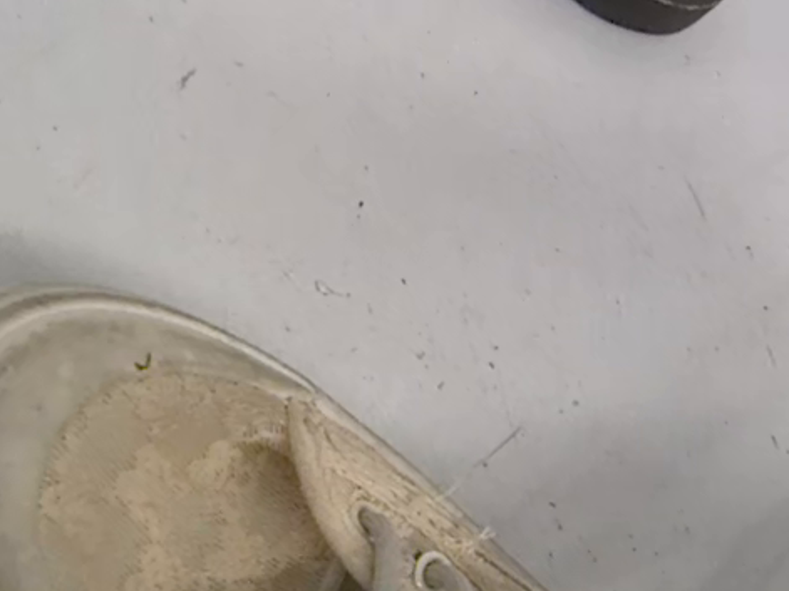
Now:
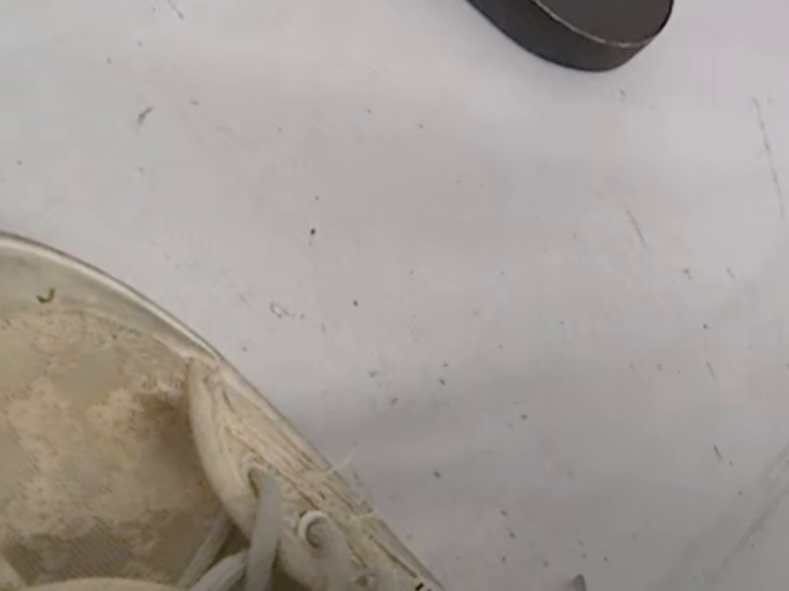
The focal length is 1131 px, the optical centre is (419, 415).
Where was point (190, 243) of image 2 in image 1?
[233, 216]
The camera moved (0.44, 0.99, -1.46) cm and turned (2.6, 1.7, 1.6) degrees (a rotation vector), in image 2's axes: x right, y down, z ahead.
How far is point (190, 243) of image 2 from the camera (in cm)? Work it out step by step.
Same point in image 1: (233, 216)
Lens distortion: small, but non-square pixels can throw off triangulation
Depth by eye ≈ 30.3 cm
